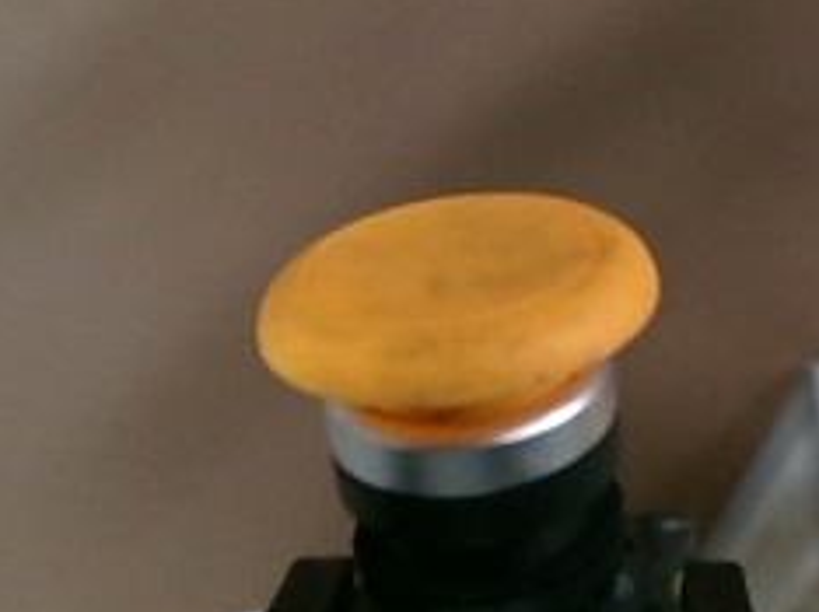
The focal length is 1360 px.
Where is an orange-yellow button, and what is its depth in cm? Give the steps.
Pixel: (453, 306)
Edges: (262, 358), (648, 257)
Span in the image = √((648 - 262)² + (358 - 257)²) = 399 px
True span ≈ 3.9 cm
Depth = focal length × true span / span in the image = 1360 × 3.9 / 399 = 13.3 cm
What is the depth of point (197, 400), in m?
0.55
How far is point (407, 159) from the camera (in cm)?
49.8
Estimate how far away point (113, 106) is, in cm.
49.7
